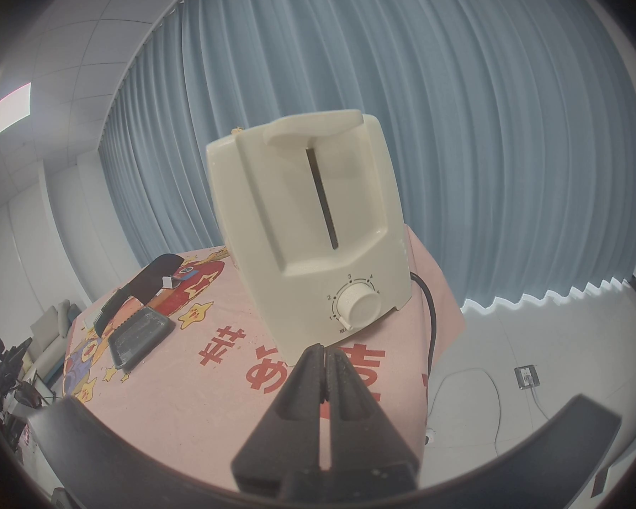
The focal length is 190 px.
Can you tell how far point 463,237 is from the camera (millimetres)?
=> The camera is 748 millimetres from point 463,237.
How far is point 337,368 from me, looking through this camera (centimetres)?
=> 7.3 centimetres.
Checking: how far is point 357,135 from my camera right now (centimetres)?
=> Point 357,135 sits about 10.2 centimetres away.
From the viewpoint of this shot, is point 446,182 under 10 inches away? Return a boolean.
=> False
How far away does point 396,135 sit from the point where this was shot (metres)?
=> Depth: 0.640 metres.
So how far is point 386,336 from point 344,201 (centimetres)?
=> Around 10.7 centimetres, point to point.
